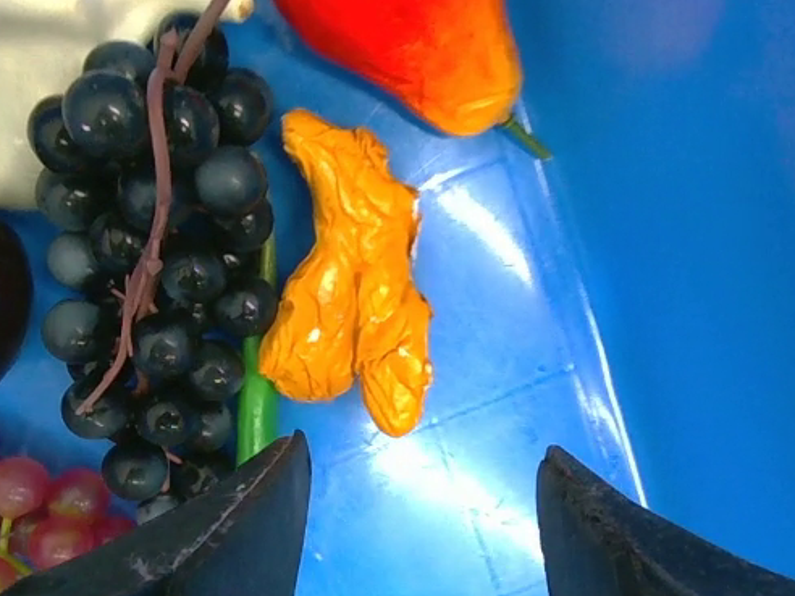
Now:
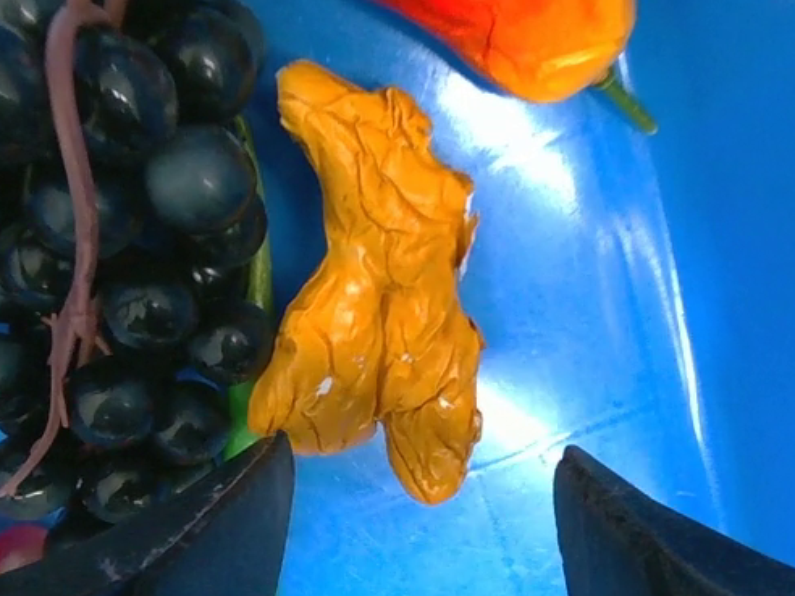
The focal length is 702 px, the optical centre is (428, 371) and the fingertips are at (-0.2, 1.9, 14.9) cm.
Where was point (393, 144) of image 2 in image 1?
[361, 164]
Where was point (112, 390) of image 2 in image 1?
[163, 331]
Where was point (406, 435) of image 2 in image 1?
[375, 379]
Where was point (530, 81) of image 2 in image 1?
[452, 119]
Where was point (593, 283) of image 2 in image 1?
[516, 274]
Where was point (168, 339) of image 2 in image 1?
[204, 294]
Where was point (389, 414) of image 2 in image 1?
[362, 363]
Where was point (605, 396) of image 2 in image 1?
[531, 362]
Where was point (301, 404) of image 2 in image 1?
[297, 349]
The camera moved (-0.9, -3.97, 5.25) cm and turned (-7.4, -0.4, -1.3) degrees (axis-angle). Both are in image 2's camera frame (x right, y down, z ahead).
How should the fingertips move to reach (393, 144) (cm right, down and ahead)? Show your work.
Match in image 1: (361, 164)
Lens distortion: small
Without the rotation = (361, 164) rotated by (7.4, 0.4, 1.3) degrees = (369, 60)
Shift in y = 60 − 144 = -84 px
Pixels from centre = 60 − 371 = -311 px
Depth = (focal length × move down − pixels from centre × move ahead) ÷ shift = (702 × (-3.97) − (-311) × 5.25) ÷ (-84) = (-2786.94 − (-1632.75)) ÷ (-84) = -1154.19 ÷ (-84) = 13.7 cm
Right of the camera = (x − centre x) × depth ÷ focal length = (393 − 428) × 13.7 ÷ 702 = -0.7 cm
Down from the camera = (y − centre y) × depth ÷ focal length = (144 − 371) × 13.7 ÷ 702 = -4.4 cm
Offset = (right, down, depth) − fingertips = (-0.7, -4.4, 13.7) − (-0.2, 1.9, 14.9) = (-0.5, -6.3, -1.2) cm
Between the fingers? no
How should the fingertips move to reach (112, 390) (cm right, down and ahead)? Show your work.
Match in image 1: (163, 331)
Lens distortion: small
Without the rotation = (163, 331) rotated by (7.4, 0.4, 1.3) degrees = (166, 233)
Shift in y = 233 − 390 = -157 px
Pixels from centre = 233 − 371 = -138 px
Depth = (focal length × move down − pixels from centre × move ahead) ÷ shift = (702 × (-3.97) − (-138) × 5.25) ÷ (-157) = (-2786.94 − (-724.5)) ÷ (-157) = -2062.44 ÷ (-157) = 13.1 cm
Right of the camera = (x − centre x) × depth ÷ focal length = (112 − 428) × 13.1 ÷ 702 = -5.9 cm
Down from the camera = (y − centre y) × depth ÷ focal length = (390 − 371) × 13.1 ÷ 702 = 0.4 cm
Offset = (right, down, depth) − fingertips = (-5.9, 0.4, 13.1) − (-0.2, 1.9, 14.9) = (-5.7, -1.5, -1.8) cm
Between the fingers? no
